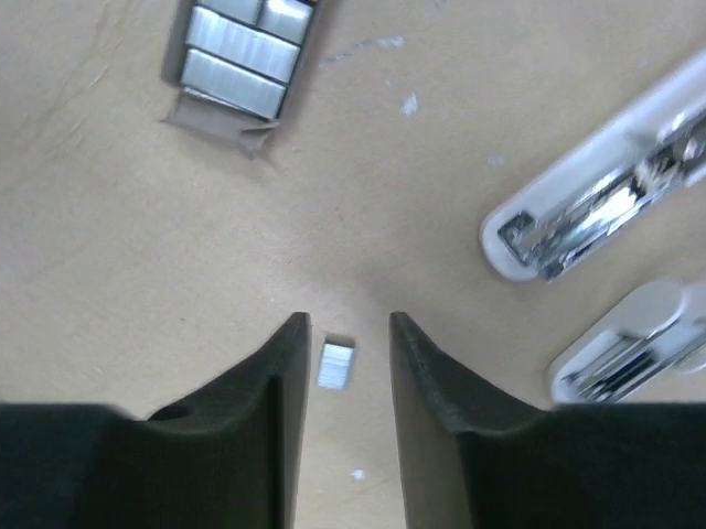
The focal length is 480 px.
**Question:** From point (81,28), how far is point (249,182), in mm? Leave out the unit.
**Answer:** 75

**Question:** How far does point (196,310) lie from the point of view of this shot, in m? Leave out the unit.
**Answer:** 0.196

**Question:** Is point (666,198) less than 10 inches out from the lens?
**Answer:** yes

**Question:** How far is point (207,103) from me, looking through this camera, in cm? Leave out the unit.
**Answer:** 16.8

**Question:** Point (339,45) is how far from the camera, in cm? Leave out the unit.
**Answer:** 16.3

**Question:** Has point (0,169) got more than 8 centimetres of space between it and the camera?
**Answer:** yes

